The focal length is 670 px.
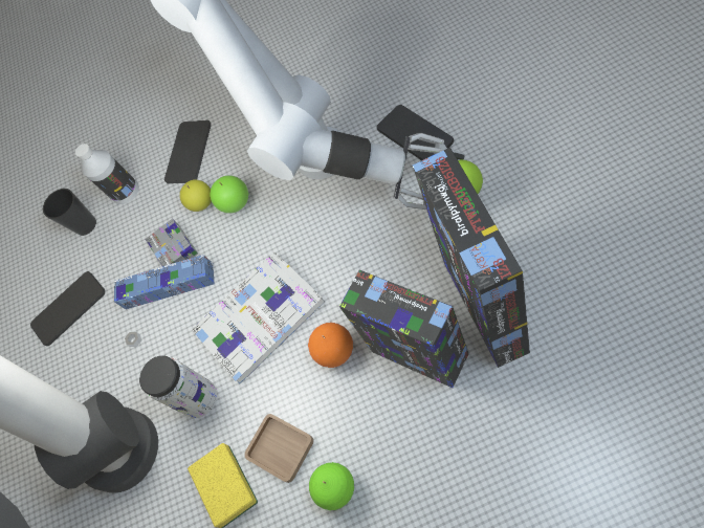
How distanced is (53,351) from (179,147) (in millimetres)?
497

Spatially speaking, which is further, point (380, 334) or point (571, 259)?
point (571, 259)

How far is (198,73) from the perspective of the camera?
1.569 metres

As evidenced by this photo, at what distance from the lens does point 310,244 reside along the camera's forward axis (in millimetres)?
1283

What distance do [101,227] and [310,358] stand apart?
58.4 cm

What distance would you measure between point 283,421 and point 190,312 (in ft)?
1.000

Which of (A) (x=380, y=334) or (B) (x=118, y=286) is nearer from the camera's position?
(A) (x=380, y=334)

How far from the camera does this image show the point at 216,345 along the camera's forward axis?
1.219 meters

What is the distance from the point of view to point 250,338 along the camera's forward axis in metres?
1.206

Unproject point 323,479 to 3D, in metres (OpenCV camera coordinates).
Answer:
(-0.044, 0.326, 1.016)

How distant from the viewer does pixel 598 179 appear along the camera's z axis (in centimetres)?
118.4

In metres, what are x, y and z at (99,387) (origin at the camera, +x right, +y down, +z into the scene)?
(-0.475, 0.231, 1.268)

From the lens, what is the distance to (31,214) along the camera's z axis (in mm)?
1510

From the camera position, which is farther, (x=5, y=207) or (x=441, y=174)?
(x=5, y=207)

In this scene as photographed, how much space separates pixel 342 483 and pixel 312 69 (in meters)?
0.895

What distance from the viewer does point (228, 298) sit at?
4.119ft

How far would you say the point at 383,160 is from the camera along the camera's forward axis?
43.53 inches

